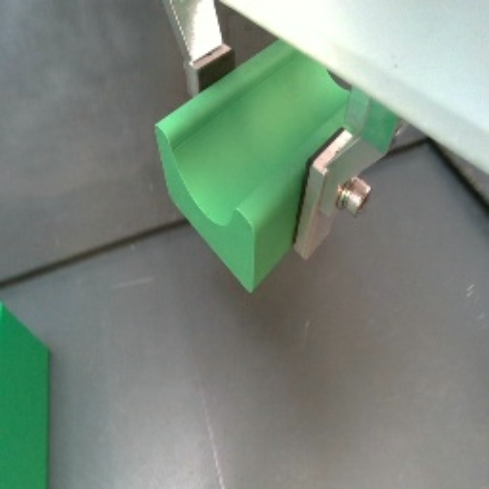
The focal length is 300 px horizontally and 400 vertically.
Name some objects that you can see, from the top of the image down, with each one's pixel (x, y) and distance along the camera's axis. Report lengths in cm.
- green block: [235, 157]; 14.3 cm
- green block: [23, 361]; 16.3 cm

